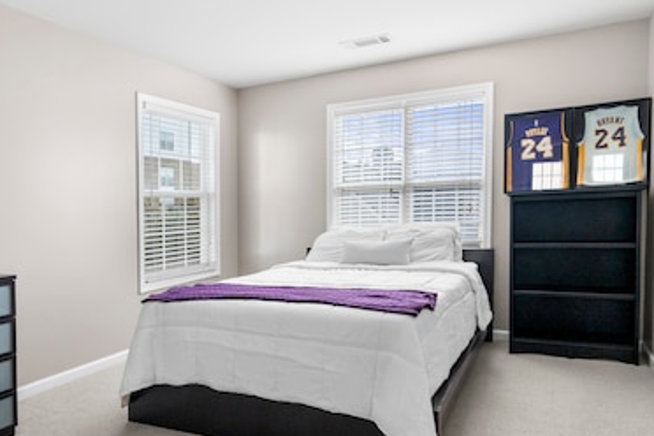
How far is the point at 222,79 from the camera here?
5.12m

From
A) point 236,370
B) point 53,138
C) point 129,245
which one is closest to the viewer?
point 236,370

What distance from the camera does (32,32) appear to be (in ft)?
10.7

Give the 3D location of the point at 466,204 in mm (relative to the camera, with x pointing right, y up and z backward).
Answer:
(1185, 111, -4621)

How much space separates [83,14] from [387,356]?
2916mm

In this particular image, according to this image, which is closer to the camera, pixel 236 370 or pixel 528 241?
pixel 236 370

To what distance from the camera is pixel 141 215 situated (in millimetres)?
4129

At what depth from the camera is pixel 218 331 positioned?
255 cm

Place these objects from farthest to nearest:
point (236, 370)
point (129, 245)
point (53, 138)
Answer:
point (129, 245) > point (53, 138) > point (236, 370)

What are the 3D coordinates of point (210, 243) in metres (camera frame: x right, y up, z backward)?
(-1.18, -0.25, -5.06)

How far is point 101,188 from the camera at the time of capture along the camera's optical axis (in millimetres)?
3778

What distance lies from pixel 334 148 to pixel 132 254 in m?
2.16

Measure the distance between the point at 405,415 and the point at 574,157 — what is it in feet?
9.10

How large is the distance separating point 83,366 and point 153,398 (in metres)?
1.21

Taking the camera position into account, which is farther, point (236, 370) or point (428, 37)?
point (428, 37)

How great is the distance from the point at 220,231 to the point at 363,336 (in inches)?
123

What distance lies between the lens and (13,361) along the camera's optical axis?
2.60 metres

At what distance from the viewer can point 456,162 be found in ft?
15.3

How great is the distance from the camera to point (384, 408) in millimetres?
2178

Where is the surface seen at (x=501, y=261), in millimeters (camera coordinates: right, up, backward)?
(1442, -364, -4494)

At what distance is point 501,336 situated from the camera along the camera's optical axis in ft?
14.8

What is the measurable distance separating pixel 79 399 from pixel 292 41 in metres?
3.00

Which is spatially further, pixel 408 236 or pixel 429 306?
pixel 408 236
